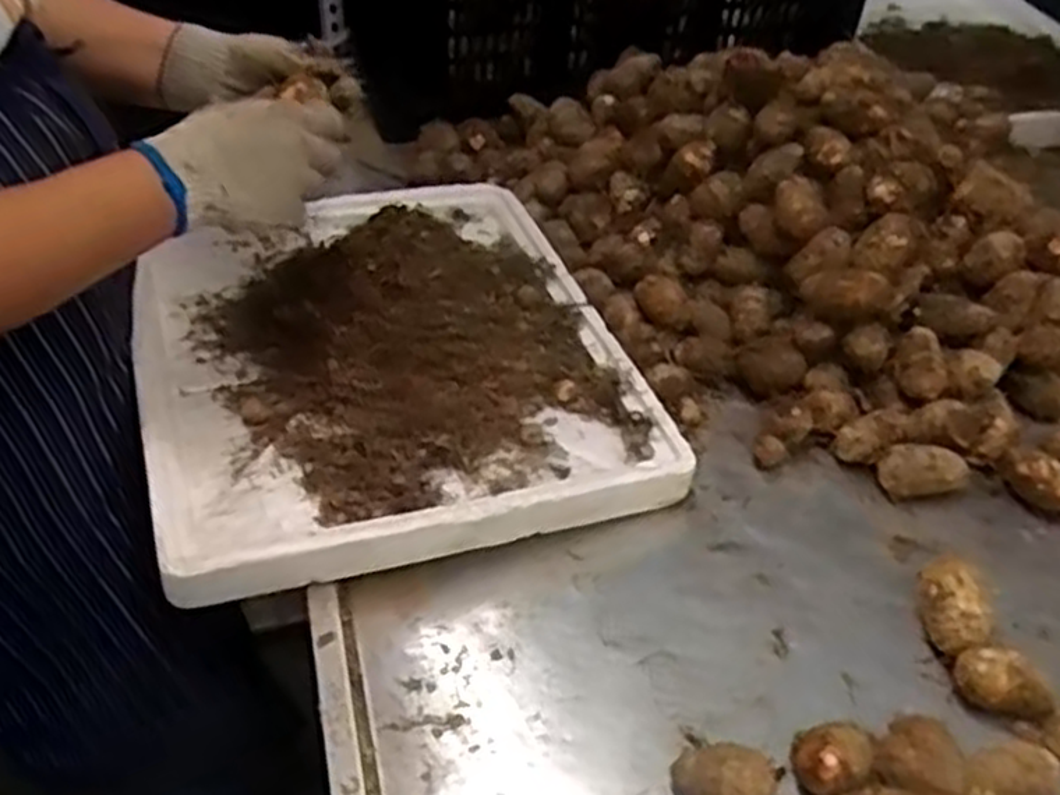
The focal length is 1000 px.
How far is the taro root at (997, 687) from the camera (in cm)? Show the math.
Edges: (952, 674), (1053, 694)
Actual size: about 6.5 cm
Size in pixels = sqrt((1053 - 952)^2 + (694 - 674)^2) = 103 px
Depth = focal length * actual size / size in pixels = 1000 * 6.5 / 103 = 63.1 cm
